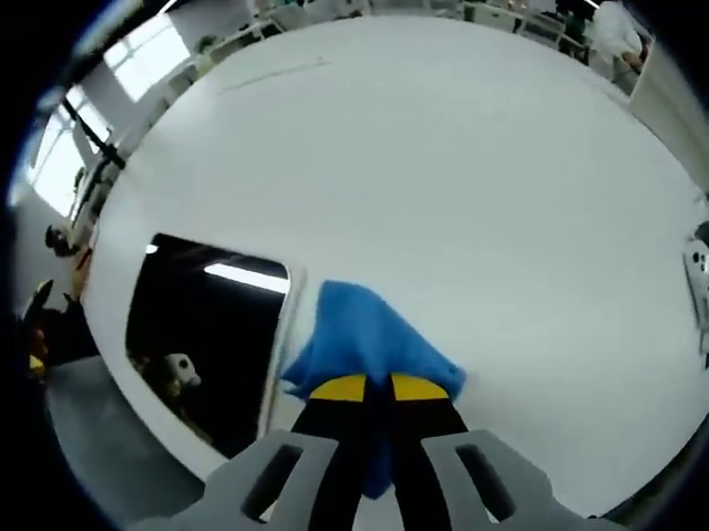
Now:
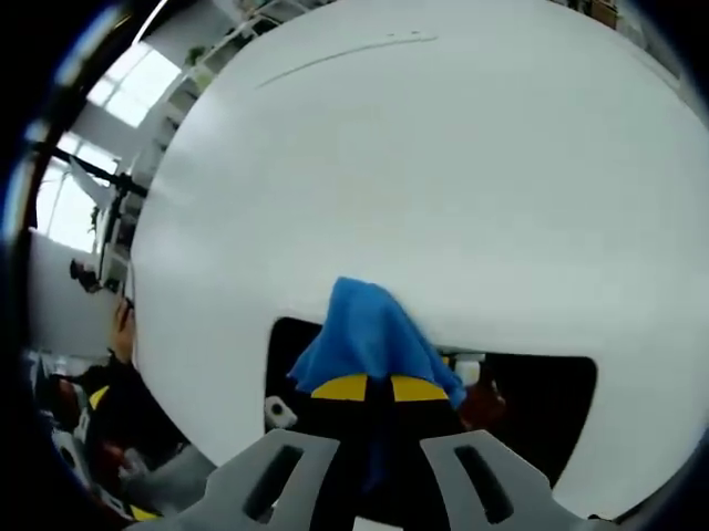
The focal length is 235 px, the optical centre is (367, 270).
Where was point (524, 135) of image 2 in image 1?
[321, 121]
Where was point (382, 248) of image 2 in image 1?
[205, 196]
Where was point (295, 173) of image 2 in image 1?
[194, 158]
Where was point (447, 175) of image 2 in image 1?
[252, 154]
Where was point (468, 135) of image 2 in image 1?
[281, 128]
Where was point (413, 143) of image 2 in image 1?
[249, 137]
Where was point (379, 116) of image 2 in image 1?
[246, 123]
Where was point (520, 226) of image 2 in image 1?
[274, 177]
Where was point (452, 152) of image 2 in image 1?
[264, 140]
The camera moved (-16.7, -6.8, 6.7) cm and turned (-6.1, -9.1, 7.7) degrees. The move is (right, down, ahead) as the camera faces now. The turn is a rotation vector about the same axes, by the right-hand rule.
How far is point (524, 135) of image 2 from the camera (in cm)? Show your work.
In image 1: (321, 121)
Lens distortion: too large to triangulate
Depth by eye ≈ 13.5 cm
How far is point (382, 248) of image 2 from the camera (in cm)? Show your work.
In image 1: (205, 196)
Lens distortion: too large to triangulate
Depth by eye ≈ 15.6 cm
